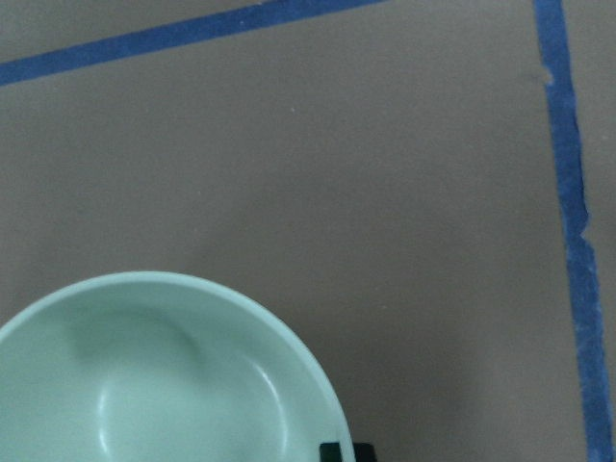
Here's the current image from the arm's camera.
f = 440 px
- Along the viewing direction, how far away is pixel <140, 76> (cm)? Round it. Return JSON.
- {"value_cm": 19}
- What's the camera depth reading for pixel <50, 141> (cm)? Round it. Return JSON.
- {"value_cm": 20}
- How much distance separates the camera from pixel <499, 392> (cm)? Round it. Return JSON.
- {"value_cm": 17}
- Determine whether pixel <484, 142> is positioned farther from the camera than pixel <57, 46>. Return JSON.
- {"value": false}
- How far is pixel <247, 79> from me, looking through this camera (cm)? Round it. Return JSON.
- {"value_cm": 18}
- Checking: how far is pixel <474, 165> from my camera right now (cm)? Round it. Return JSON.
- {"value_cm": 17}
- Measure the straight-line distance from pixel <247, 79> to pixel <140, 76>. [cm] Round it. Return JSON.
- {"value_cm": 5}
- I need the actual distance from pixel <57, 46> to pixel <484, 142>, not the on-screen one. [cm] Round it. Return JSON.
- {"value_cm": 18}
